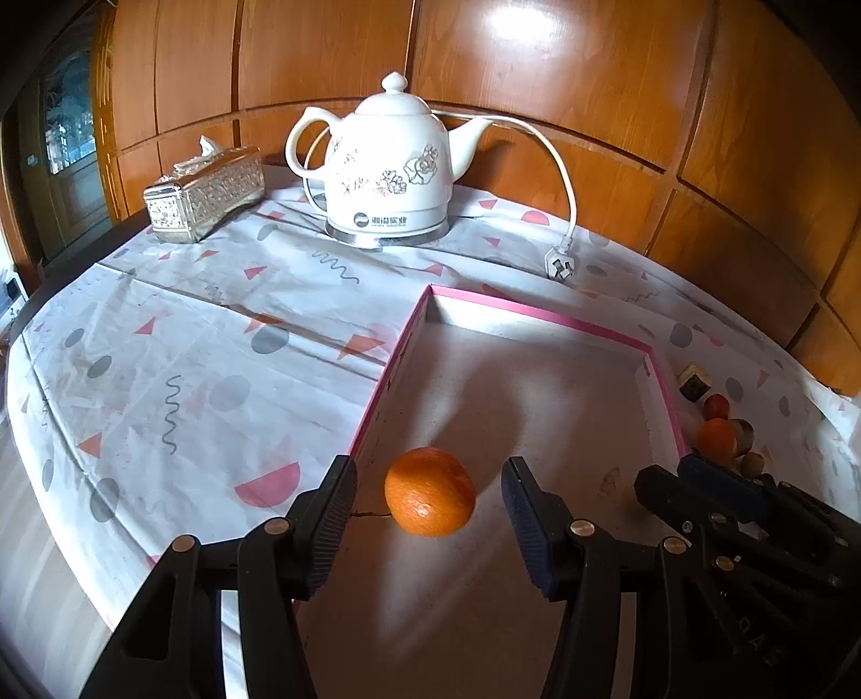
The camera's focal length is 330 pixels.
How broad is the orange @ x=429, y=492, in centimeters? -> 3.5 centimeters
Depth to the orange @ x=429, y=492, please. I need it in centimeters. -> 12.0 centimeters
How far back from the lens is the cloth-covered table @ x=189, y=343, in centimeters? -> 21.7 centimeters
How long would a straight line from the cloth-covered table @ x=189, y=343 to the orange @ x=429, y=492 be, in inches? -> 9.0 inches
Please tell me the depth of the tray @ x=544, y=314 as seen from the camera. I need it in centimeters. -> 23.6 centimeters
